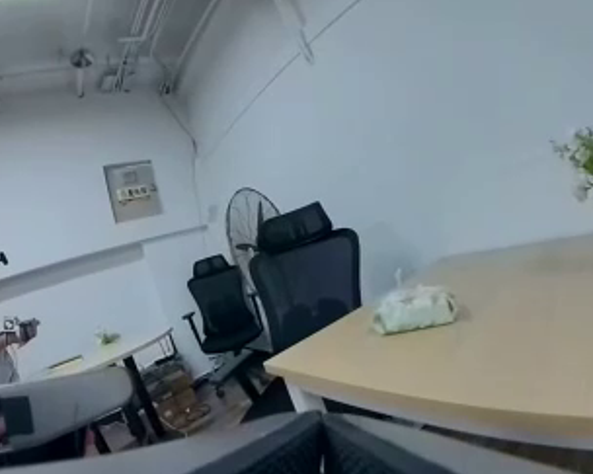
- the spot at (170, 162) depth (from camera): 2.81 m
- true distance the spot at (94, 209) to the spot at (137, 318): 1.02 m
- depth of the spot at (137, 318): 2.44 m
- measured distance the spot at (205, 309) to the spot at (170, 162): 1.45 m
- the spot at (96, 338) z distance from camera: 1.79 m
